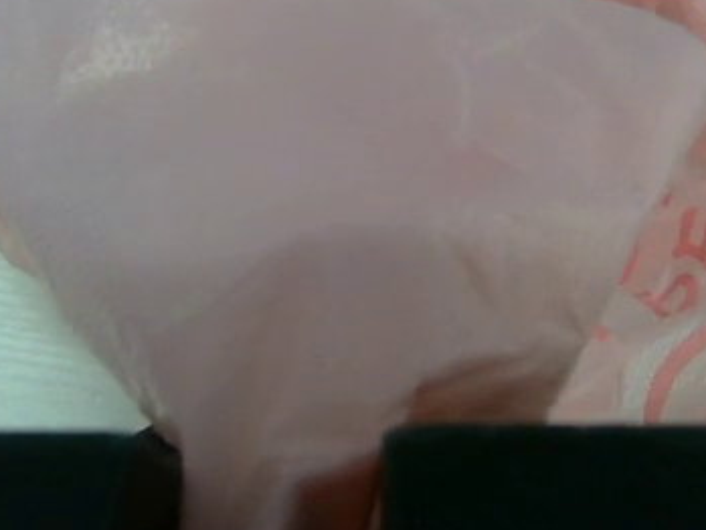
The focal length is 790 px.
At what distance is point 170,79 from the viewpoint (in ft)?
0.368

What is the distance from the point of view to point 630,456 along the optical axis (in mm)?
46

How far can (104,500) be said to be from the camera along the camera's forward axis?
4.6 cm

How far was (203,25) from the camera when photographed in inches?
4.55

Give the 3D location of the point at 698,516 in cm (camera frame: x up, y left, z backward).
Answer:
(-1.4, -1.9, -4.3)

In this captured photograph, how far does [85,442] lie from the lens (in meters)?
0.050

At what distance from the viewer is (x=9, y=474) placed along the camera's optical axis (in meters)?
0.048

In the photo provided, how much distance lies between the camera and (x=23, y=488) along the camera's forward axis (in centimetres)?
4.7

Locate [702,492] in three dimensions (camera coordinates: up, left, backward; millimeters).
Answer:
(-13, -19, -44)

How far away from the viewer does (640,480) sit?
45 mm

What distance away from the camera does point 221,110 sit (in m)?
0.111

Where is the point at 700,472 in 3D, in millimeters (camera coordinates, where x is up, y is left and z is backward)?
(-12, -20, -45)
